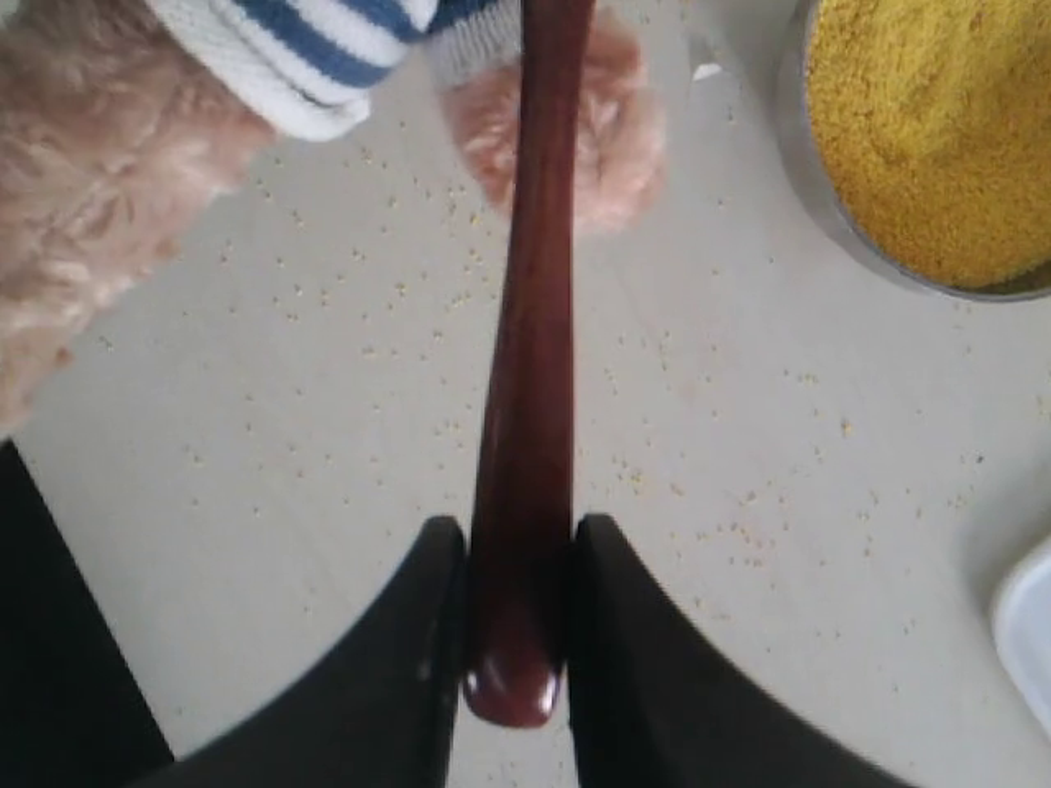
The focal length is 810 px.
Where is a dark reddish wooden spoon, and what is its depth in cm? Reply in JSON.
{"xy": [523, 499], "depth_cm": 10.5}
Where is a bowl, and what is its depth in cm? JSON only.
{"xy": [800, 156], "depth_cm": 26.6}
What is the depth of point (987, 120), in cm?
29.1
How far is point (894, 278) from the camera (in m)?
0.271
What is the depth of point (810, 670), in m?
0.346
